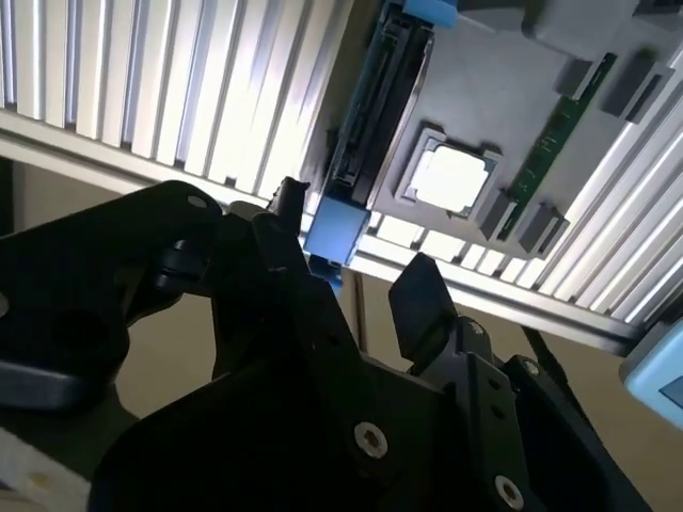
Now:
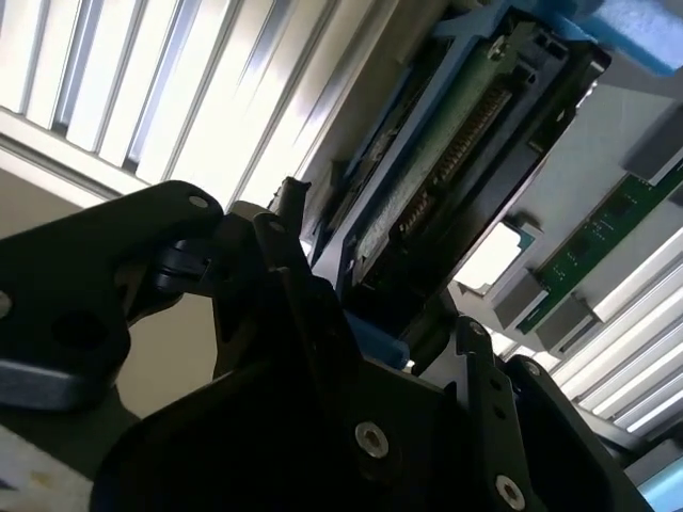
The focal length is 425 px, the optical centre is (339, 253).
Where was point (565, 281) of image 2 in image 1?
[527, 191]
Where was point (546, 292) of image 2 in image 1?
[515, 203]
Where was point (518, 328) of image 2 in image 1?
[498, 238]
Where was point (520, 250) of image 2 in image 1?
[487, 173]
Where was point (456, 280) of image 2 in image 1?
[442, 207]
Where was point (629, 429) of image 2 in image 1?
[625, 320]
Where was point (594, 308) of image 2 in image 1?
[566, 213]
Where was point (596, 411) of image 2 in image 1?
[592, 307]
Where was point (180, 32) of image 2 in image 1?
[201, 55]
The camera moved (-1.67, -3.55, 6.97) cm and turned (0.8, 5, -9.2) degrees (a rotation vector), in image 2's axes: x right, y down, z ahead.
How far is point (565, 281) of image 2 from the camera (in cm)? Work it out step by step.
Same point in image 1: (527, 191)
Lens distortion: small
Without the rotation = (527, 191) rotated by (-0.8, -5, 9.2) degrees = (491, 226)
Parallax in x = 491 − 565 = -74 px
Pixels from centre = 491 − 339 = 152 px
Depth = (focal length × move right − pixels from centre × move ahead) / parallax = (425 × (-1.67) − 152 × 6.97) / (-74) = (-709.75 − 1059.44) / (-74) = -1769.19 / (-74) = 23.9 cm
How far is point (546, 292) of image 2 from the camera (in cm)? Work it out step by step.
Same point in image 1: (515, 203)
Lens distortion: small
Without the rotation = (515, 203) rotated by (-0.8, -5, 9.2) degrees = (478, 235)
Parallax in x = 478 − 546 = -68 px
Pixels from centre = 478 − 339 = 139 px
Depth = (focal length × move right − pixels from centre × move ahead) / parallax = (425 × (-1.67) − 139 × 6.97) / (-68) = (-709.75 − 968.83) / (-68) = -1678.58 / (-68) = 24.7 cm
